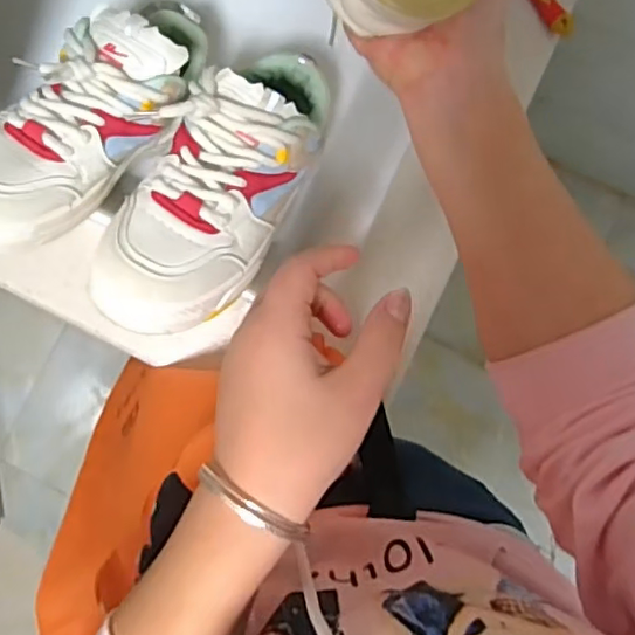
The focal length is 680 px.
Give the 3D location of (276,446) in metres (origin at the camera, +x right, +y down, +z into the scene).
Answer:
(-0.020, 0.053, 0.320)

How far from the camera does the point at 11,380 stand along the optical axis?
1.43 m

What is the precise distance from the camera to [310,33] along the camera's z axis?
0.58 meters

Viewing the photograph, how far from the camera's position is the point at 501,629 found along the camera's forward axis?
0.29 m

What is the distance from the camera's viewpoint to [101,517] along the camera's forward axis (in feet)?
2.02

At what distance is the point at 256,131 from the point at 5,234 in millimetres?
174

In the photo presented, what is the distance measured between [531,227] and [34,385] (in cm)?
128.3

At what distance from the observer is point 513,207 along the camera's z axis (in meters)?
0.38

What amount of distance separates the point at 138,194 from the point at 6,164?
0.09m

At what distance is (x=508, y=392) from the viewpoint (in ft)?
1.37

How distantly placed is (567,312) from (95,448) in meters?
0.51

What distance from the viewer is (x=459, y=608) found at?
11.76 inches

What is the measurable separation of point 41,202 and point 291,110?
0.18 metres

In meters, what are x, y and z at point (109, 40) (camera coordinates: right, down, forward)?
(-0.146, -0.194, 0.437)

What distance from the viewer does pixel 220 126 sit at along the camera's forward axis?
43.9 centimetres

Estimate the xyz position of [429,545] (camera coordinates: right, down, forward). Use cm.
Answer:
(5.4, 10.9, 38.0)

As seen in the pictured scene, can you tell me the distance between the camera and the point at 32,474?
57.40 inches

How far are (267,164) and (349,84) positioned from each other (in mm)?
169
